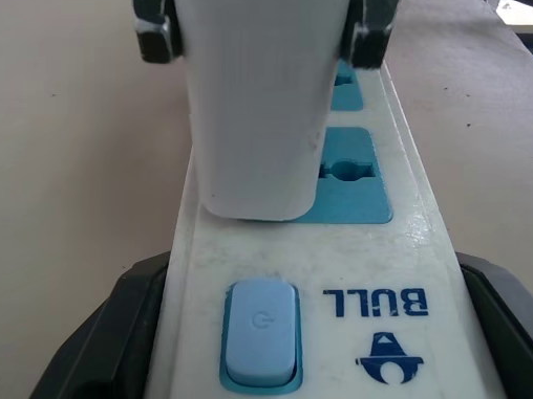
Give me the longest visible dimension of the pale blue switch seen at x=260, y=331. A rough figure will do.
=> 2 cm
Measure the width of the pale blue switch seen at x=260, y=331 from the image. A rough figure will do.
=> 1 cm
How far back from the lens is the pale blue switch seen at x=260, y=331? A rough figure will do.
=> 7 cm
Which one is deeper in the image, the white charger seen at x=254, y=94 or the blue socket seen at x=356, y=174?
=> the blue socket
